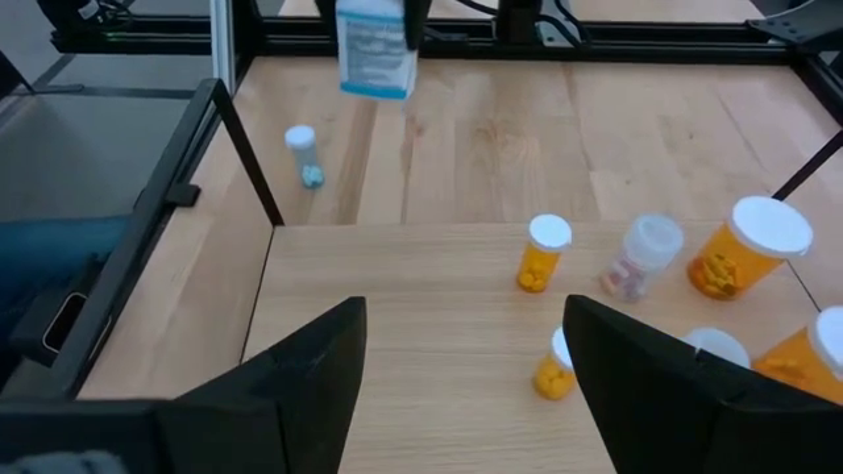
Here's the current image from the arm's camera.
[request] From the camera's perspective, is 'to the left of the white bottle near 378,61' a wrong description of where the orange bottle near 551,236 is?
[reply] yes
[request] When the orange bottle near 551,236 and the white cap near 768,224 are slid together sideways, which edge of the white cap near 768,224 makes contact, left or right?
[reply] left
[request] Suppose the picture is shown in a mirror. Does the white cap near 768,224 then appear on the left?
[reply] yes
